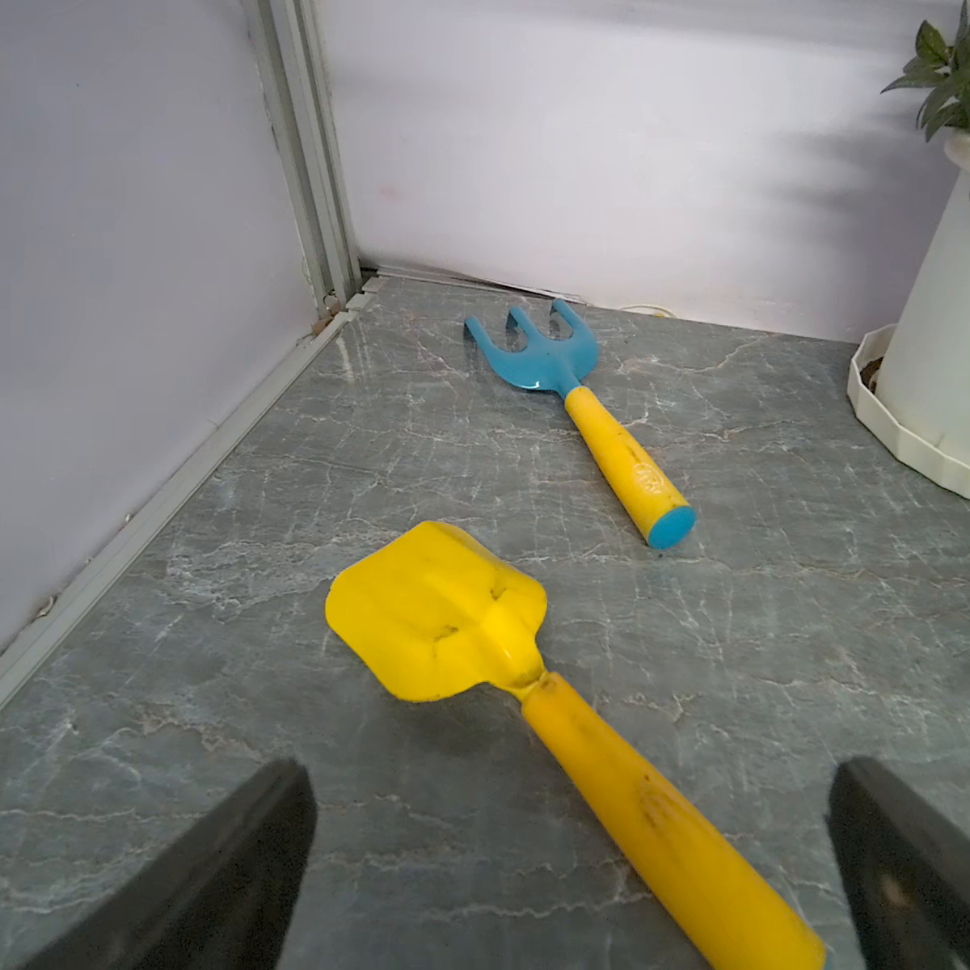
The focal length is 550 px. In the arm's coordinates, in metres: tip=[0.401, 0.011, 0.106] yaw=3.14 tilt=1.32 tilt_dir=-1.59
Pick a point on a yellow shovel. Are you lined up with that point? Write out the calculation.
Yellow shovel: pixel (438, 614)
Spot straight below the gripper: (542, 927)
Offset right in the image ~ -0.041 m
Offset up in the image ~ 0.081 m
Image right, in the arm's axes = (cos(yaw), sin(yaw)) = (cos(3.14), sin(3.14)) = (-1.000, 0.002)
Image up, in the arm's axes = (-sin(yaw), cos(yaw)) = (-0.002, -1.000)
Move = offset right * image right + offset up * image up = -0.041 * (-1.000, 0.002) + 0.081 * (-0.002, -1.000) = (0.041, -0.081) m
Target = tip + move = (0.401, 0.011) + (0.041, -0.081) = (0.442, -0.070) m
Distance to move = sqrt(0.041**2 + (-0.081)**2) = 0.091 m
Lined up (within 0.02 m)? 0.091 >= 0.02, so no
